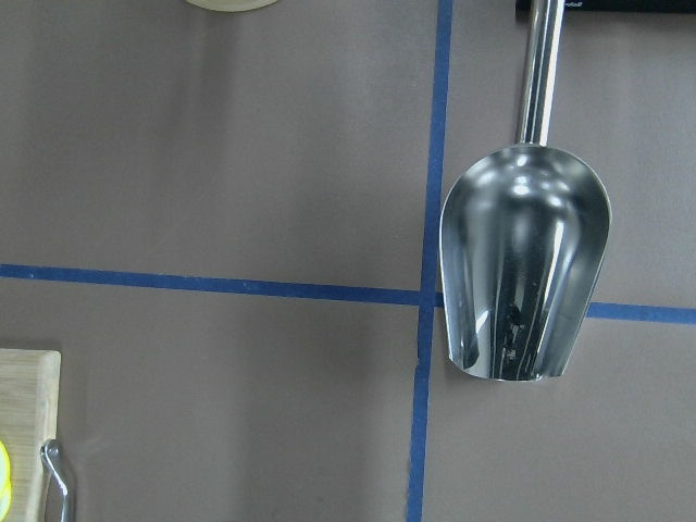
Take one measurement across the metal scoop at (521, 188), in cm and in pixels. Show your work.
Actual span ≈ 8.9 cm
Edges: (461, 176), (609, 206)
Span in the image = √((609 - 461)² + (206 - 176)²) = 151 px
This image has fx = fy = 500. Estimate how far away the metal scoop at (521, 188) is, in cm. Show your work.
Depth = focal length · actual span / span in the image = 500 · 8.9 / 151 = 29.5 cm
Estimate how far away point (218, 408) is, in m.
0.350
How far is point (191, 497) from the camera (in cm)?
34.8
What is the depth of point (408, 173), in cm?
34.7
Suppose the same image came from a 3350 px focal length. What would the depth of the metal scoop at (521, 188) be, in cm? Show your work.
Depth = focal length · actual span / span in the image = 3350 · 8.9 / 151 = 197.5 cm
